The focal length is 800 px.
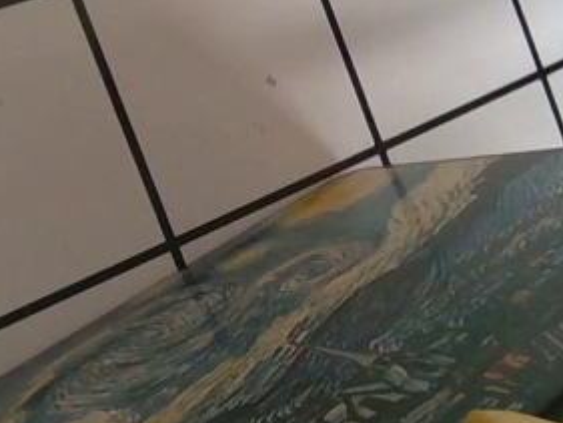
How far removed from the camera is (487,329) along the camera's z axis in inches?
5.97

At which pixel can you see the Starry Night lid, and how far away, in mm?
[343, 337], 172 mm

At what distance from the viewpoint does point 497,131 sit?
364mm

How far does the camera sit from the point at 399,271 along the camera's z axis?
0.635 feet

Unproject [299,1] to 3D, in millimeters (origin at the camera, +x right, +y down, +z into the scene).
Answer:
(7, -84, 316)

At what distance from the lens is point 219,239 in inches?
11.56

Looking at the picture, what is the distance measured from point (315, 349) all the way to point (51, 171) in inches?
5.21

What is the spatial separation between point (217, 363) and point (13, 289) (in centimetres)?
10.2

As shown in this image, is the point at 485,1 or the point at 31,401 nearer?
the point at 31,401

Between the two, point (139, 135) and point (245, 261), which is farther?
point (139, 135)

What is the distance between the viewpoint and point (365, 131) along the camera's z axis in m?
0.329

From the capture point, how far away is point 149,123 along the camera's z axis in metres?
0.282

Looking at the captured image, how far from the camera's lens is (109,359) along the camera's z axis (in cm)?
21.9

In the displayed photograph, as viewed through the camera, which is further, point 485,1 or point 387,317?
point 485,1

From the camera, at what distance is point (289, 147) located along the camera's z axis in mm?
310

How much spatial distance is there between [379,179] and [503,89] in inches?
4.46

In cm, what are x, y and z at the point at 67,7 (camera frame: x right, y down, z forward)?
(-7.5, -7.2, 26.8)

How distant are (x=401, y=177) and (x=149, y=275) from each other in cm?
9.3
